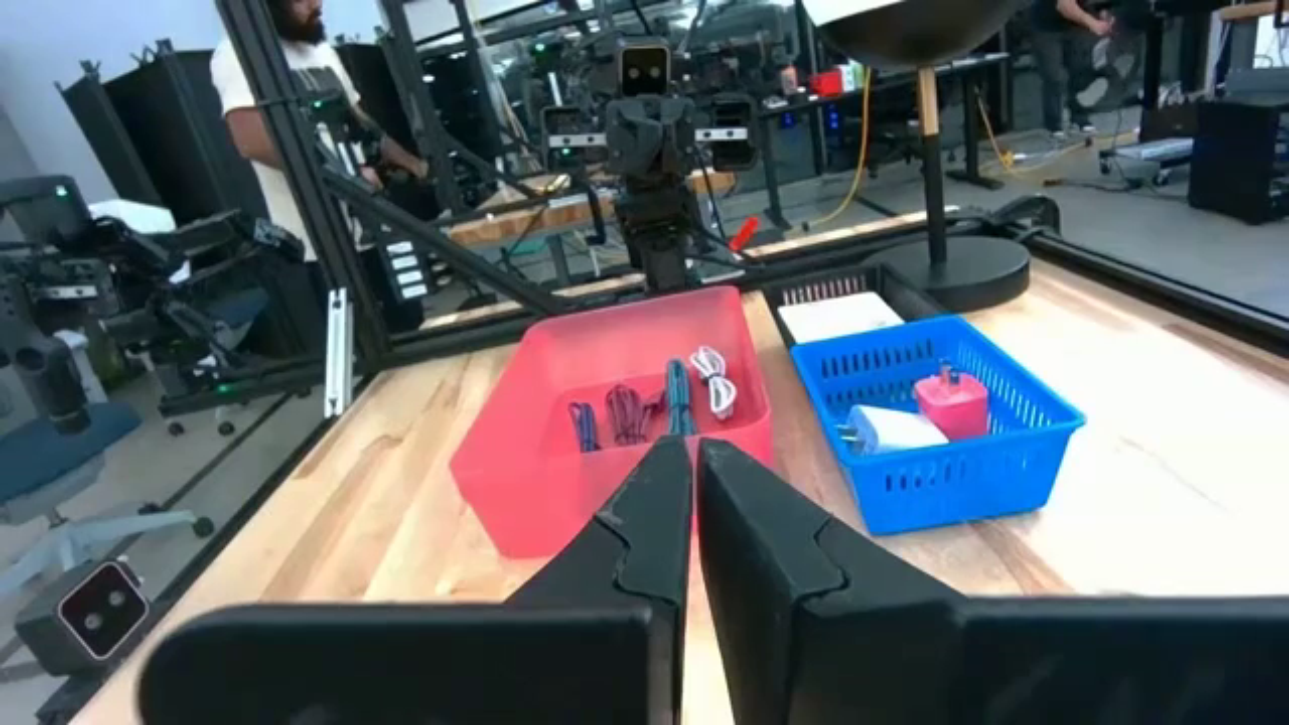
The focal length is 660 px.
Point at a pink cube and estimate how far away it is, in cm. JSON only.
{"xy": [943, 399], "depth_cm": 37.1}
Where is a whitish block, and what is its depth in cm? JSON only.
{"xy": [885, 427], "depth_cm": 36.1}
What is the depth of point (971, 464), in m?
0.315
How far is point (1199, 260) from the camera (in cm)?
252.8
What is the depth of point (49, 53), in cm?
304.6
